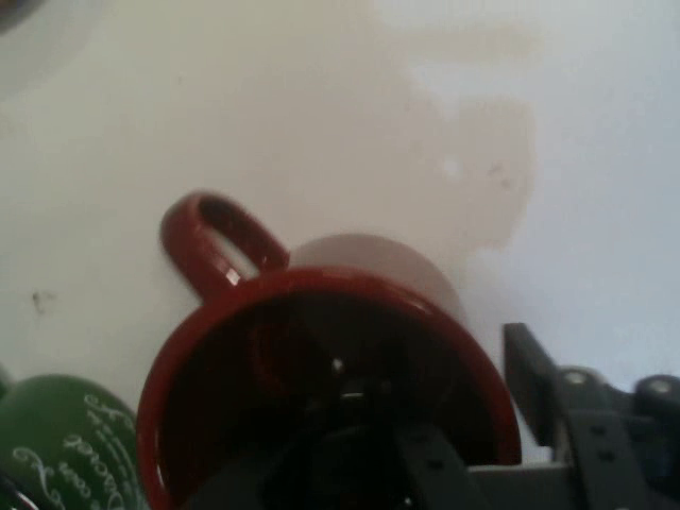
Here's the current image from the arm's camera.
1. what depth is the spot at pixel (609, 373) at
249 millimeters
2. Estimate the distance from the camera to the spot at pixel (629, 326).
245 millimeters
3. How far away from the viewer does the spot at pixel (496, 209) sit?
240 millimeters
